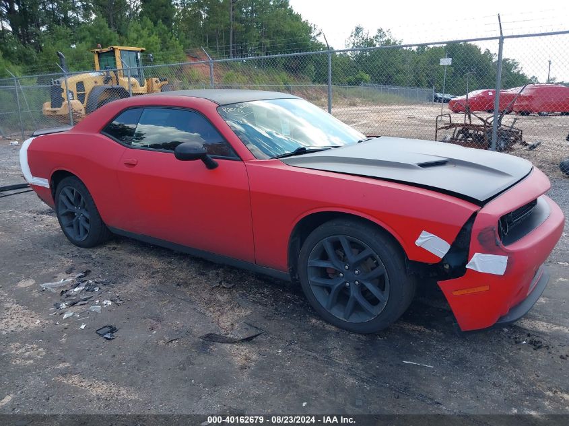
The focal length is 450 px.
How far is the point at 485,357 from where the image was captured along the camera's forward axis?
267cm

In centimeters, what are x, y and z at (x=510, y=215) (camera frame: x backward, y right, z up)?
(-267, 133, -2)

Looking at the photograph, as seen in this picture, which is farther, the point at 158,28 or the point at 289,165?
the point at 158,28

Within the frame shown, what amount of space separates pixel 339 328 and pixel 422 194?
41.8 inches

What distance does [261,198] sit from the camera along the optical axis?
3100mm

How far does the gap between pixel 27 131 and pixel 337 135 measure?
56.5ft

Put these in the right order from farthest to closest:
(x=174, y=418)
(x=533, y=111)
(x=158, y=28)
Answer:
(x=158, y=28), (x=533, y=111), (x=174, y=418)

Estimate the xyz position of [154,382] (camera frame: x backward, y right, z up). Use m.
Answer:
(-2.50, -0.72, -0.94)

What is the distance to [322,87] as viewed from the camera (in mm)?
17375

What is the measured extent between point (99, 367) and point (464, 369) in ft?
6.90

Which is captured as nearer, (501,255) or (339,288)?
(501,255)

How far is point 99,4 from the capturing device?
38.3 meters

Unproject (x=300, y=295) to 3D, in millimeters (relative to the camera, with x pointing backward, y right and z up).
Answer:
(-3537, 126, -641)

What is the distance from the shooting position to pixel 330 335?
2928 millimetres

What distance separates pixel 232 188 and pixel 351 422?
1.72 m

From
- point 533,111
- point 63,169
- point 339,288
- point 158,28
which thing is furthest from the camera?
point 158,28

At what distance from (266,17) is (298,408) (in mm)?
47497

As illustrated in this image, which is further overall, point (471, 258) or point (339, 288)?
point (339, 288)

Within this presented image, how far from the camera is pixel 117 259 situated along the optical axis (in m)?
4.34

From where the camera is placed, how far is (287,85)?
16500 mm

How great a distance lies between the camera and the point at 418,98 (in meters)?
18.5

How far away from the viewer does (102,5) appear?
38500 mm

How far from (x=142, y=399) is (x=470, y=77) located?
431 inches
